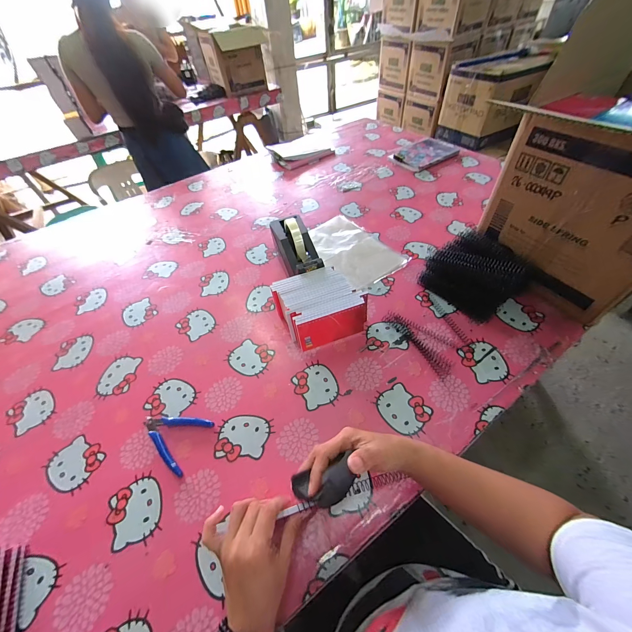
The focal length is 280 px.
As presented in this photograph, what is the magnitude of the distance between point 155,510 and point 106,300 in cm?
50.7

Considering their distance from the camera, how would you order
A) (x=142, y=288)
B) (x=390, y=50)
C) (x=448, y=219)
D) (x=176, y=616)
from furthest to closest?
(x=390, y=50) > (x=448, y=219) > (x=142, y=288) > (x=176, y=616)

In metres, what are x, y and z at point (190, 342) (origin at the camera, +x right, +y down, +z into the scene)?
(-0.261, 0.056, 0.574)

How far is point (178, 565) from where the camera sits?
359mm

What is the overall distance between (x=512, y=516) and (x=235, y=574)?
0.294 metres

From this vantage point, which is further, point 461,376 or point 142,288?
point 142,288

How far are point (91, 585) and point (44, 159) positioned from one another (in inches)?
79.48

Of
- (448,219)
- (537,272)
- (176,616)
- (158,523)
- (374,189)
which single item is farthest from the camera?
(374,189)

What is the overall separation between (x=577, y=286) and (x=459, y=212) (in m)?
0.373

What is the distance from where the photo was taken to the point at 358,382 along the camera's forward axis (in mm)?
494

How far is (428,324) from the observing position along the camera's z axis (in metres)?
0.556

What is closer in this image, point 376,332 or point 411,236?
point 376,332

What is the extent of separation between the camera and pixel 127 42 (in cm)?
116.0

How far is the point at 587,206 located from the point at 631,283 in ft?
0.490

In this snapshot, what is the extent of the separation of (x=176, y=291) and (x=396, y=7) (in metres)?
2.414

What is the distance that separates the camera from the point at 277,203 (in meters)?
0.894

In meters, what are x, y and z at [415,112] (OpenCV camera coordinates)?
(0.732, -1.506, 2.038)

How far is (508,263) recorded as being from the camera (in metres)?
0.535

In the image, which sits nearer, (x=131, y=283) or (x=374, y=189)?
(x=131, y=283)

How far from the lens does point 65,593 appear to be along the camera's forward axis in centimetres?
34.9

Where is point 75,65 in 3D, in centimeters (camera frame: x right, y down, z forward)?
(-105.7, -110.1, 121.1)

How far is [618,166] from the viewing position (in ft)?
1.363

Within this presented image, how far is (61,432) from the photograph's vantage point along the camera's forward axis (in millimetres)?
479
